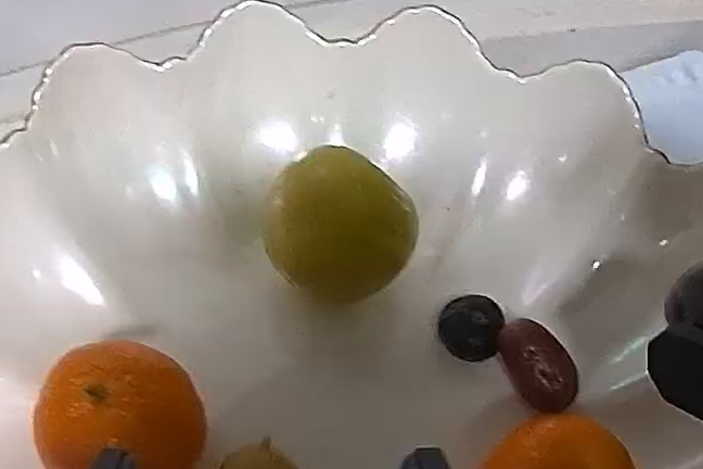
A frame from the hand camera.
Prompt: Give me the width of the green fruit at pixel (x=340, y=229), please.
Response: about 4.6 centimetres

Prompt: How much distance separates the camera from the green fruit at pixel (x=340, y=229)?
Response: about 19.1 centimetres

